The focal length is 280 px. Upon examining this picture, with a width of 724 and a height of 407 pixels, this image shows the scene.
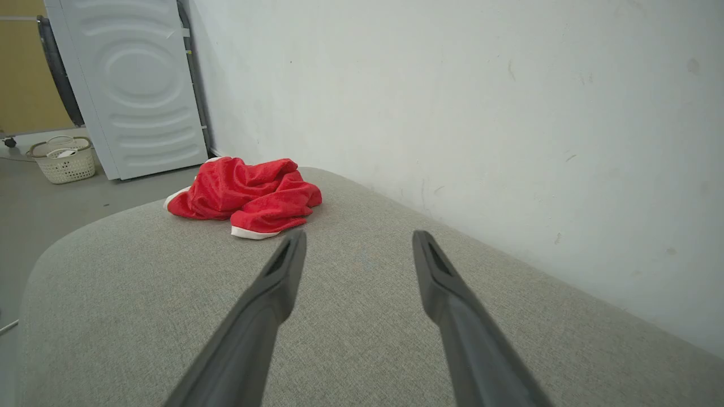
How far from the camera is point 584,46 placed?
339mm

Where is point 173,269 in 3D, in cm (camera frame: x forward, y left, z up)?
(31.2, 21.4, -5.1)

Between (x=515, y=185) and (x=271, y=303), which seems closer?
(x=271, y=303)

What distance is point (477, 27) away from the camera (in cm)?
42.3

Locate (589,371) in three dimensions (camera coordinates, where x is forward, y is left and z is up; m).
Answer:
(0.218, -0.184, -0.119)

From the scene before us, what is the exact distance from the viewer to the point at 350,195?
512mm

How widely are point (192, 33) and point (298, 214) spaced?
1.48 metres

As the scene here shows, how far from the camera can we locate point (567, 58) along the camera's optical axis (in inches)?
14.01

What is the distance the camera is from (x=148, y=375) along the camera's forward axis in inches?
8.41

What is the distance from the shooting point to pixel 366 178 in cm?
73.9

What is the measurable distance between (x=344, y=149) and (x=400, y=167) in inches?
7.96

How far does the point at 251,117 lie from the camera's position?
111.9cm

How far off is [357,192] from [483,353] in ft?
1.58

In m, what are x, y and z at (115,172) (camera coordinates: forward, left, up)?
(1.315, 1.198, 0.256)

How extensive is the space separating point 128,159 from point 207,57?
0.63m

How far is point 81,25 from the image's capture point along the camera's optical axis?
1.04 metres

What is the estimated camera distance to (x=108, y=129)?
123.6cm

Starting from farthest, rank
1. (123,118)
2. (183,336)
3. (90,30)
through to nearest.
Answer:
(123,118) > (90,30) > (183,336)

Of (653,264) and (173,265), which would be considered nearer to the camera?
(173,265)

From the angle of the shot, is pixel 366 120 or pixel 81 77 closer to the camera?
pixel 366 120

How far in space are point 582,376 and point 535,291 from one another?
109 millimetres

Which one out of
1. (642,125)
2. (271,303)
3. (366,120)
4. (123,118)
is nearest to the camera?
(271,303)

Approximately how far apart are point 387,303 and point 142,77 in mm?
1604
